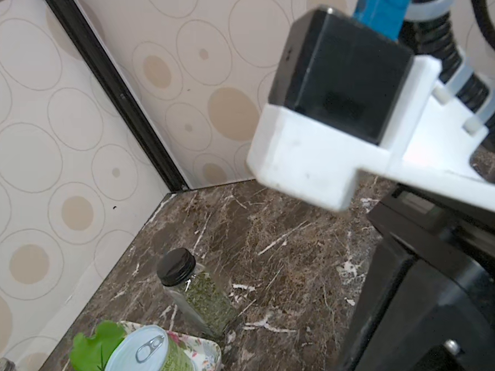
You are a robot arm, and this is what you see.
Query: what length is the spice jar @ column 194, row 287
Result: It's 117 mm long.
